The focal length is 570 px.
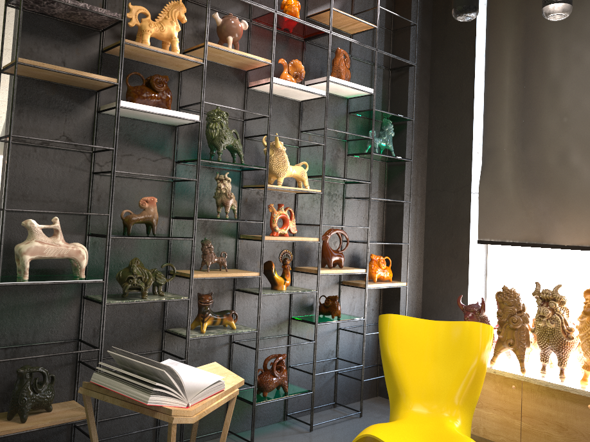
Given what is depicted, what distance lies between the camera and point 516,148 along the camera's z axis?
168 inches

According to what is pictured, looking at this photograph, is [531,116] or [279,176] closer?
[279,176]

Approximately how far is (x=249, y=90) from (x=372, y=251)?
5.64 feet

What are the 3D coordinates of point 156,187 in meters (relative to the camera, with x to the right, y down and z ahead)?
(-0.82, -0.20, 3.37)

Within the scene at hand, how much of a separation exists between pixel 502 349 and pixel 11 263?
289 cm

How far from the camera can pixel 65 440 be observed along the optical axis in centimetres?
308

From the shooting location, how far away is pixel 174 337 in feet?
11.4

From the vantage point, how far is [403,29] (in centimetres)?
471

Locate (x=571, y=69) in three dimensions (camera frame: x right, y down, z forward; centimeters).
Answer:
(196, -108, 393)

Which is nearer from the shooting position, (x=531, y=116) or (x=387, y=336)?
(x=387, y=336)

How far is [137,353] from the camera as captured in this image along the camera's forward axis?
3.32 meters

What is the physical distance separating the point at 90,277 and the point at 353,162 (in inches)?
90.3

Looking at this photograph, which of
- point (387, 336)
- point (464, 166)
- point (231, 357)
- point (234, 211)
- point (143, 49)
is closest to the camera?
point (143, 49)

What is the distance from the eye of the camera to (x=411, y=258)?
4.73 meters

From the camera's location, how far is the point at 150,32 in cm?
310

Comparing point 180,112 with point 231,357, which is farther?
point 231,357

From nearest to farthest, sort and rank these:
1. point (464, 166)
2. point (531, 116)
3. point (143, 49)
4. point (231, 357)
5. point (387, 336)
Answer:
point (143, 49) < point (387, 336) < point (231, 357) < point (531, 116) < point (464, 166)

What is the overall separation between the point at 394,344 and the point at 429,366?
224 millimetres

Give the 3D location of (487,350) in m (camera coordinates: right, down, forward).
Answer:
(1.06, 0.71, 3.16)

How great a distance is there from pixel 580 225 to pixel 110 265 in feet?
10.0

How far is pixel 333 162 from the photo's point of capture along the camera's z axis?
14.3 feet

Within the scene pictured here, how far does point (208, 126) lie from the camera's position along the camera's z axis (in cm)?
341

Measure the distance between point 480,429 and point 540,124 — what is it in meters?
2.16
